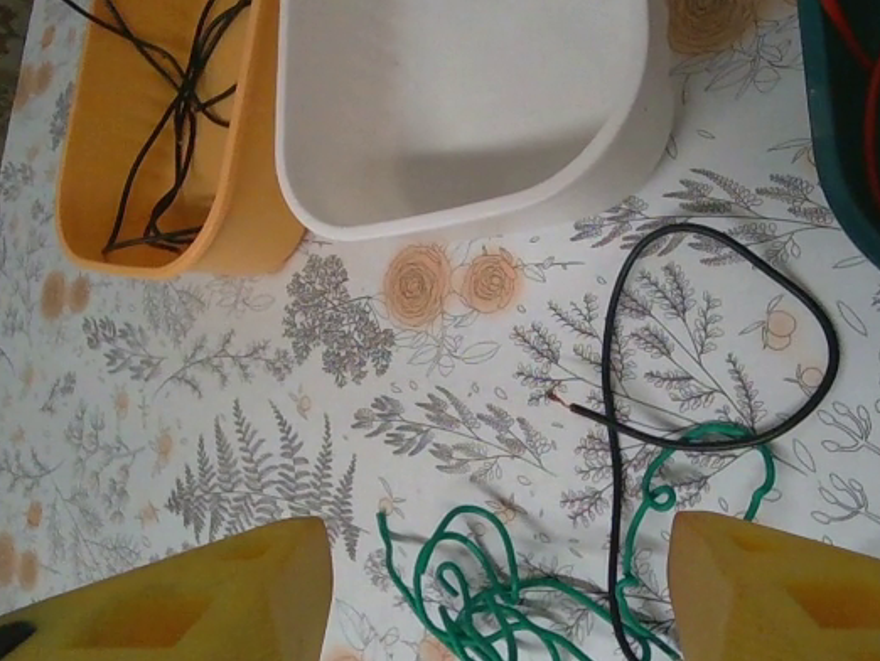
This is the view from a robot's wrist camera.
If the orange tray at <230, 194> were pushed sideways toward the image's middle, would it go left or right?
right
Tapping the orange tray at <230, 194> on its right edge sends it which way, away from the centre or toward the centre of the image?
away from the centre
